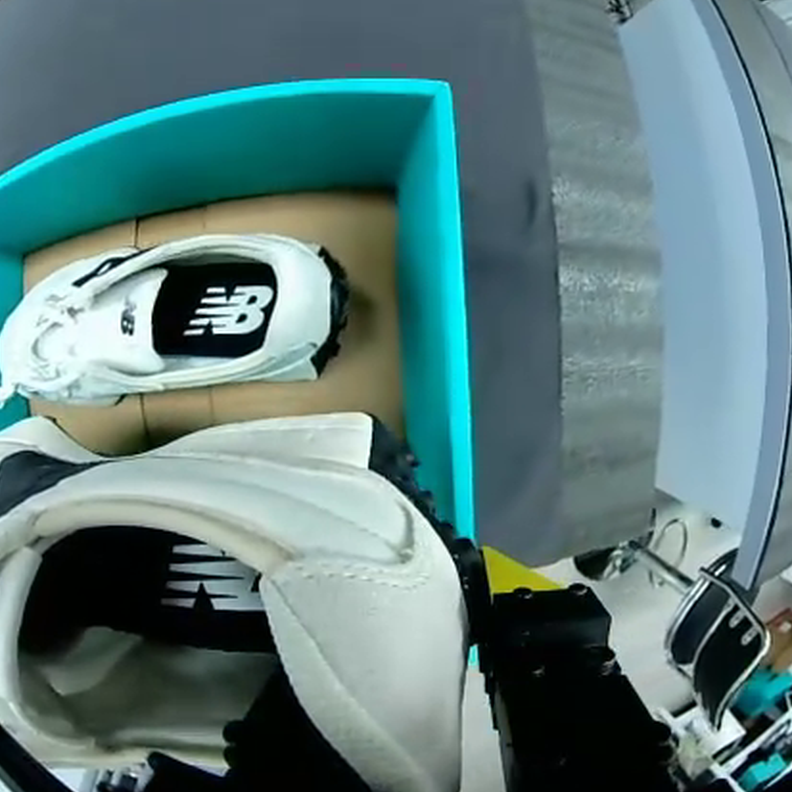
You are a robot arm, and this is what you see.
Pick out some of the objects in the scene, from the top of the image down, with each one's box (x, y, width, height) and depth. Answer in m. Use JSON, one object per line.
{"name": "cardboard box", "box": [23, 192, 382, 262], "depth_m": 0.270}
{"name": "black chair", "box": [665, 552, 106, 177], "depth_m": 0.659}

